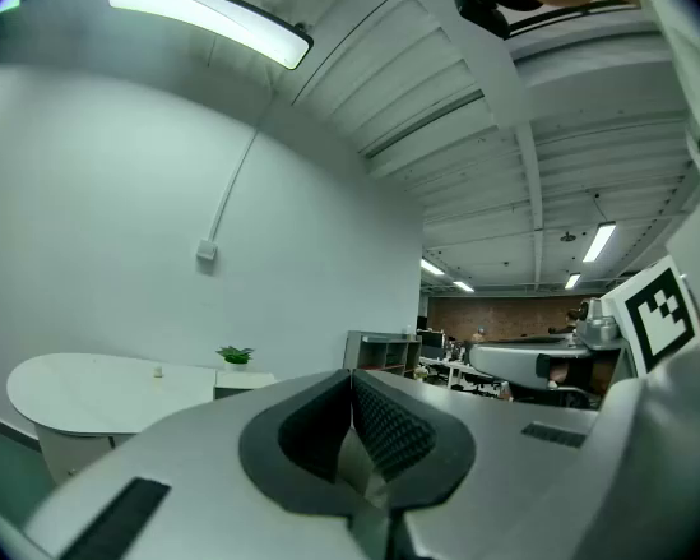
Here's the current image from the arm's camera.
So how far away from us is point (214,276) in this picture (meters)? Digits only.
0.86
What margin of depth does point (398,235) have over point (329,262) (meters)? Digits only.
0.53
From where the camera stands, is point (258,161) or point (436,254) closer?
point (258,161)
Work out how much farther point (426,353) lies from the camera than point (472,169) does. (in meters) Digits only.
1.89
In three-dimensional space, how far apart are point (472,169) and point (426,353) (meters)? Digits only.
3.09
